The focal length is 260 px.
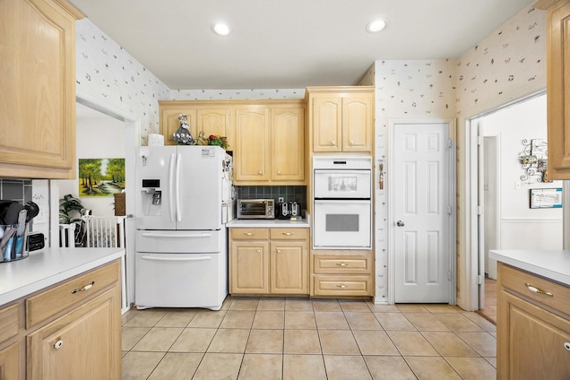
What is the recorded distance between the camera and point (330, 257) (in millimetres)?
3039

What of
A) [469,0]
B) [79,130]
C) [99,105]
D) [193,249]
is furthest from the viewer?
[79,130]

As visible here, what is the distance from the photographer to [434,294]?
116 inches

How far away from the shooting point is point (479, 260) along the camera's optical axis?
276 cm

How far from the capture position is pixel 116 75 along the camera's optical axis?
2543 mm

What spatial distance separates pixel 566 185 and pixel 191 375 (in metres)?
3.08

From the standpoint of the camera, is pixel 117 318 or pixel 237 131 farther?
pixel 237 131

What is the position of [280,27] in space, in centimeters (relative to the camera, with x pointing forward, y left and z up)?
(228, 4, 142)

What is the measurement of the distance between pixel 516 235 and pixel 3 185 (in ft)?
17.4

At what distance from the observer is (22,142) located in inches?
50.5

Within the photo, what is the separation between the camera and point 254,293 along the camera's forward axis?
3.10 m

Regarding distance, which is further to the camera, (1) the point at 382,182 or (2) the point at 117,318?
(1) the point at 382,182

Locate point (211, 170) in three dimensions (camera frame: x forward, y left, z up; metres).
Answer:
(2.79, 0.78, 0.21)

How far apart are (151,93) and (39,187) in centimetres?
188

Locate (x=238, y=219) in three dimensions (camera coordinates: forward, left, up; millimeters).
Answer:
(3485, 613, -386)

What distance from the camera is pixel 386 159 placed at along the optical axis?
2964 mm

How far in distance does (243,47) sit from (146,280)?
2.63 meters

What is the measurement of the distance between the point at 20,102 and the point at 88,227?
101 inches

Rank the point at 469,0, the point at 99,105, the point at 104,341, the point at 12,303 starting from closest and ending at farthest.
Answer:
the point at 12,303 → the point at 104,341 → the point at 469,0 → the point at 99,105

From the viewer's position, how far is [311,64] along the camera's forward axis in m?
2.97

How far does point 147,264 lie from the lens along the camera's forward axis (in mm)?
2808

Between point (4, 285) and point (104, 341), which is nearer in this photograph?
point (4, 285)

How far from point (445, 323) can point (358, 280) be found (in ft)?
2.92
